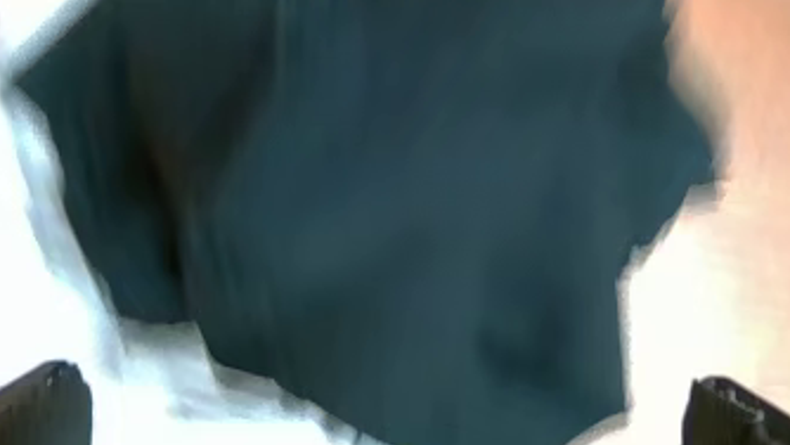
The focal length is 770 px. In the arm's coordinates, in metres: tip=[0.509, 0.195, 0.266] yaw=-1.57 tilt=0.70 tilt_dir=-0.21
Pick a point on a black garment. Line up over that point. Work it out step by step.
Black garment: at (381, 143)
Spot straight below the gripper: (306, 349)
Error right in the image ≈ 0.021 m
Error up in the image ≈ 0.062 m
Image right, in the arm's axes = (cos(yaw), sin(yaw)) = (cos(-1.57), sin(-1.57)) = (0.001, -1.000)
Image up, in the arm's axes = (-sin(yaw), cos(yaw)) = (1.000, 0.001)
Move = error right × image right + error up × image up = 0.021 × (0.001, -1.000) + 0.062 × (1.000, 0.001) = (0.062, -0.021) m
Goal = tip + move = (0.509, 0.195) + (0.062, -0.021) = (0.571, 0.174) m
Distance to move = √(0.062² + (-0.021)²) = 0.065 m
Lined up before moving (within 0.02 m)? 0.065 ≥ 0.02, so no
